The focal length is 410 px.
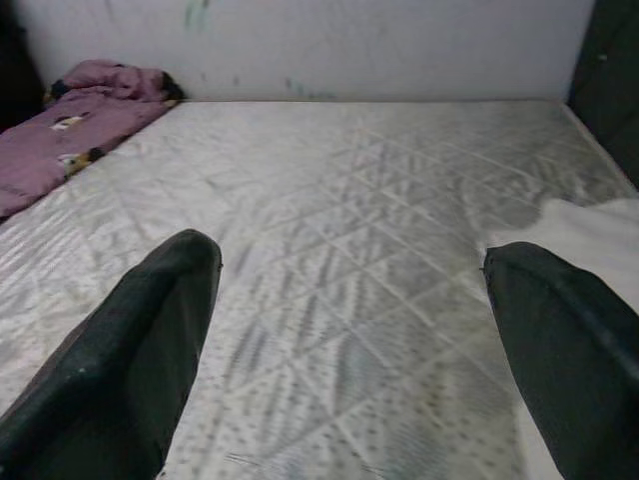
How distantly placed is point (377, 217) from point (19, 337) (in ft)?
2.028

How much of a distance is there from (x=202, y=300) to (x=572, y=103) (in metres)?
1.285

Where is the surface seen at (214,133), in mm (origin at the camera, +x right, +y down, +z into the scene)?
(-307, -297, 1188)

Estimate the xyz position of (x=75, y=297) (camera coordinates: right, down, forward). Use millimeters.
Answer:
(-404, 103, 674)

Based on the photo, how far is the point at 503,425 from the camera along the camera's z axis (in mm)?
454

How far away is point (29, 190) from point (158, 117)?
0.482 meters

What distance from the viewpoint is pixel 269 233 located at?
76.8 centimetres

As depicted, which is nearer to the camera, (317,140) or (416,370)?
(416,370)

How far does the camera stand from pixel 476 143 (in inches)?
39.09

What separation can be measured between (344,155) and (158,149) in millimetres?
527

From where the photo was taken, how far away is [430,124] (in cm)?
111.0

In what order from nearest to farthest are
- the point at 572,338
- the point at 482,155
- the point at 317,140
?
1. the point at 572,338
2. the point at 482,155
3. the point at 317,140

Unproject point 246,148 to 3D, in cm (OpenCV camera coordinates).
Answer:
(-19.5, -23.1, 108.4)

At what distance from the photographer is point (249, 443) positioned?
45.5 centimetres

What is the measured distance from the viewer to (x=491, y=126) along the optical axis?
1.062m

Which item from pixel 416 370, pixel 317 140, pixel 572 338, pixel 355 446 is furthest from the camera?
pixel 317 140

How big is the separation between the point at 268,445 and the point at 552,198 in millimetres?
685

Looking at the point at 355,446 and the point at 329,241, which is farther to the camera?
the point at 329,241

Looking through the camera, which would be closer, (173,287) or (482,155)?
(173,287)

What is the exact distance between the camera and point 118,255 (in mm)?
754

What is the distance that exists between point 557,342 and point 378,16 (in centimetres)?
127.6

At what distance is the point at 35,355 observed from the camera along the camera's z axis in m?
0.583

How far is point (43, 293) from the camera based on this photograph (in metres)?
0.689
